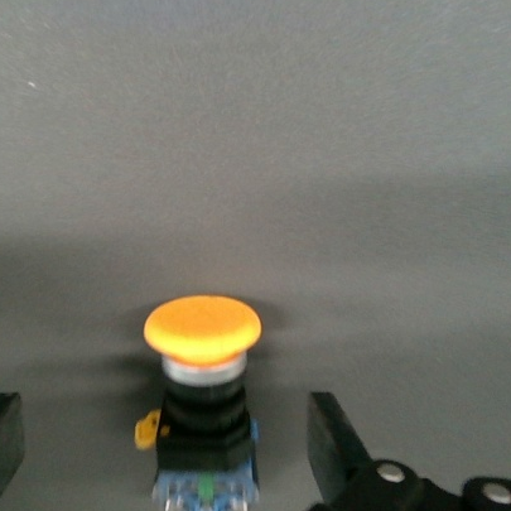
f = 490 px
the orange-yellow button camera distance ... 6 inches.
